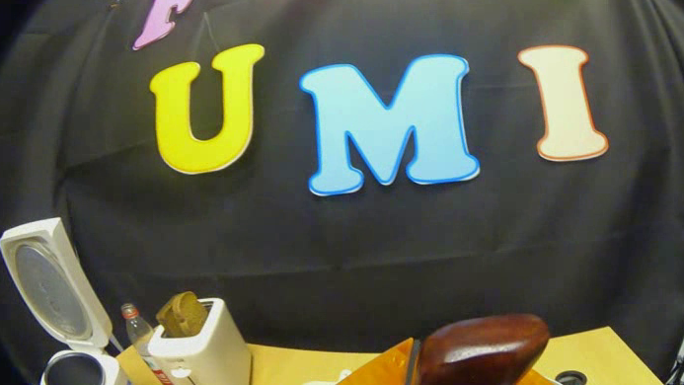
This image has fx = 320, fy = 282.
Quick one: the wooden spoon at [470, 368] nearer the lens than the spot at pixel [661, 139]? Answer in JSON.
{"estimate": true}
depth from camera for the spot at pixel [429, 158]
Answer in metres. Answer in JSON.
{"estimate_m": 0.606}
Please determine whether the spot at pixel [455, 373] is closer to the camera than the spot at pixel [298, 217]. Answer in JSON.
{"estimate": true}
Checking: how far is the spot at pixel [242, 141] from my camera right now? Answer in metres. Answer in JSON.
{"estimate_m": 0.675}
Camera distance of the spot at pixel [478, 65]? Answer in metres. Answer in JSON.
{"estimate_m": 0.573}
